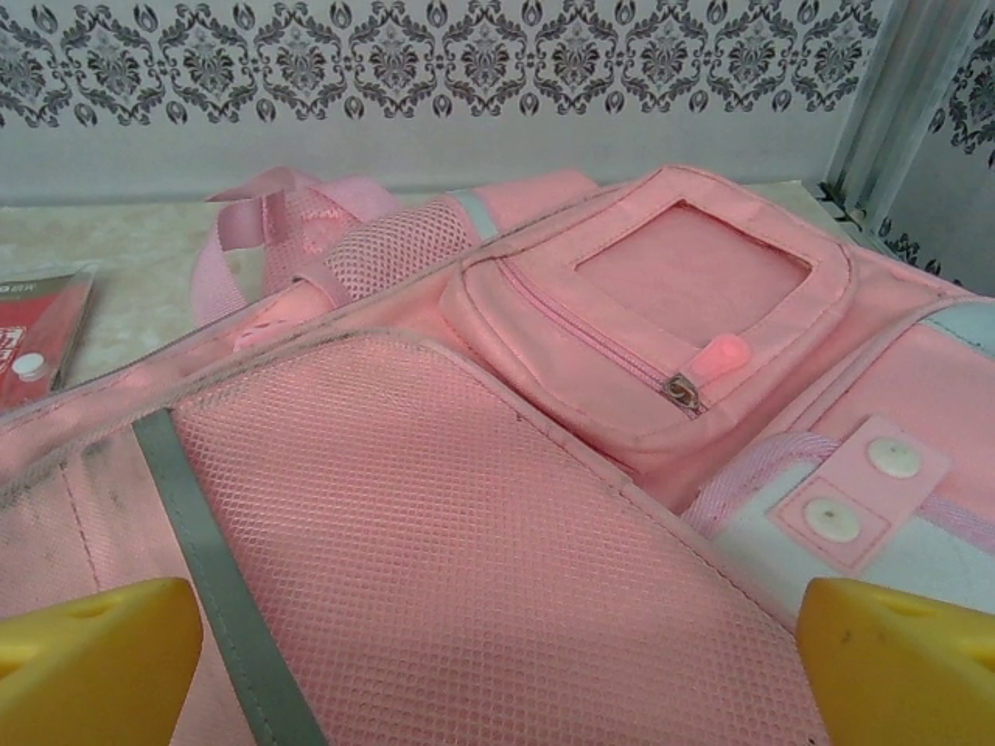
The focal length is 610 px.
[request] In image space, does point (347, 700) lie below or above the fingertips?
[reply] In the image, point (347, 700) is below the fingertips.
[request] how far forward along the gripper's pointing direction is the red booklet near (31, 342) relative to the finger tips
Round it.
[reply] That'd be 8 in.
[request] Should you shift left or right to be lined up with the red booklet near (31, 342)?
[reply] It's left for the red booklet near (31, 342).
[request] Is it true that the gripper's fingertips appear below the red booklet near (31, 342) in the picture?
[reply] Yes.
